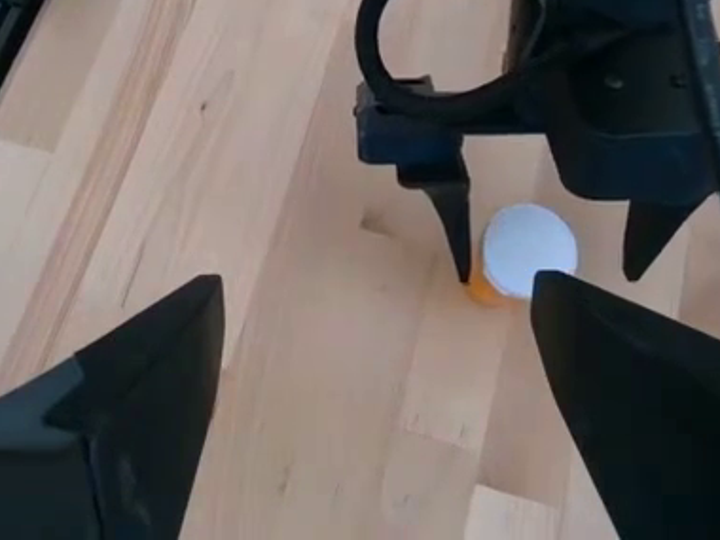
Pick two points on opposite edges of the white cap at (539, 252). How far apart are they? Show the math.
Physical span ≈ 4.4 cm
Edge pixels: (484, 252), (576, 252)
Span in pixels = 576 − 484 = 92 px
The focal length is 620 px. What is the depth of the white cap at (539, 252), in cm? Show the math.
Depth = focal length × physical span ÷ span in pixels = 620 × 4.4 ÷ 92 = 29.7 cm
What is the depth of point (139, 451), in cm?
6.8
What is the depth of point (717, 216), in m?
0.36
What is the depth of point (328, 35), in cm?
39.2
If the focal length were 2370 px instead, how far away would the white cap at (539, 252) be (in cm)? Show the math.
Depth = focal length × physical span ÷ span in pixels = 2370 × 4.4 ÷ 92 = 113.3 cm
